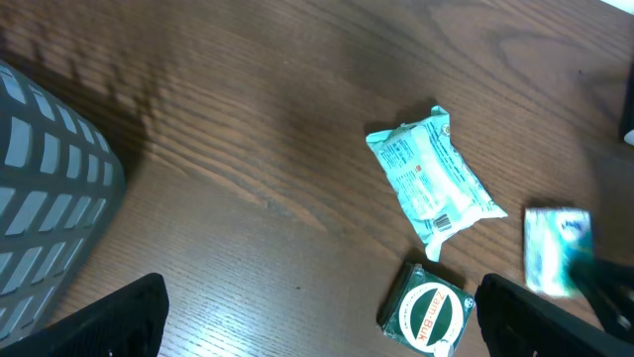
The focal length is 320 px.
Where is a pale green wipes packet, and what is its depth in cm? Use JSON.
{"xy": [428, 180], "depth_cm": 27.8}
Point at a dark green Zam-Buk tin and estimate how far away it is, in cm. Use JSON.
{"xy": [428, 317], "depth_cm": 26.7}
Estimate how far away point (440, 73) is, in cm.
32.7
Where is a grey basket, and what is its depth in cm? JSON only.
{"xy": [50, 169], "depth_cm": 16.6}
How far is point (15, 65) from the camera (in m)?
0.288
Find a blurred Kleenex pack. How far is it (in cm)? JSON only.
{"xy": [555, 249], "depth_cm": 28.5}
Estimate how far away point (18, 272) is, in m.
0.175
